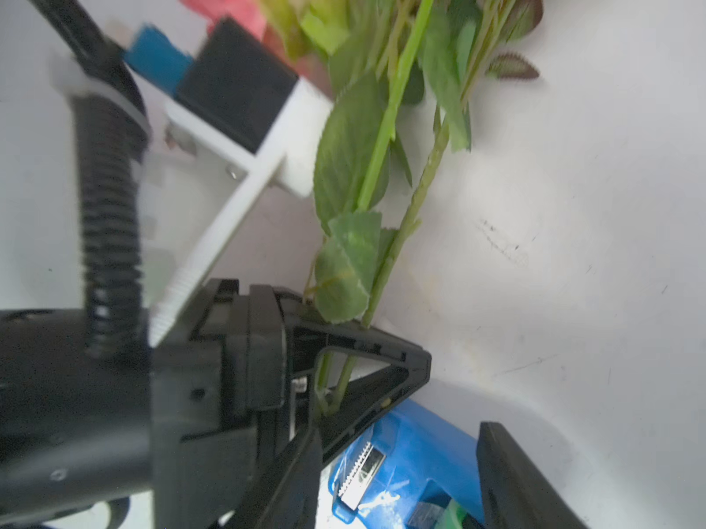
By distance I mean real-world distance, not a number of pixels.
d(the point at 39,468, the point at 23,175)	191 millimetres
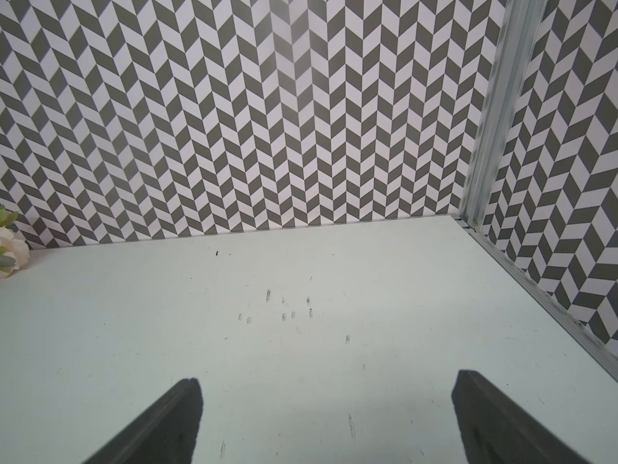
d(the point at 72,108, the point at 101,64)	80 millimetres
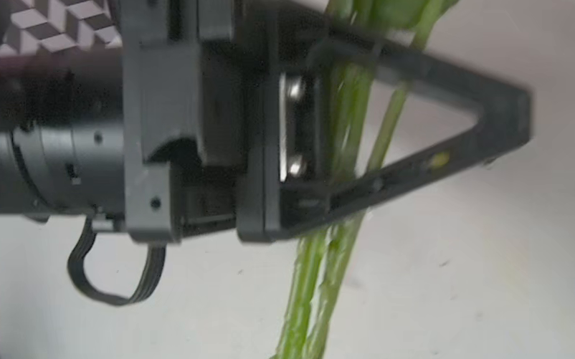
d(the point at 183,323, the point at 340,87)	250 millimetres
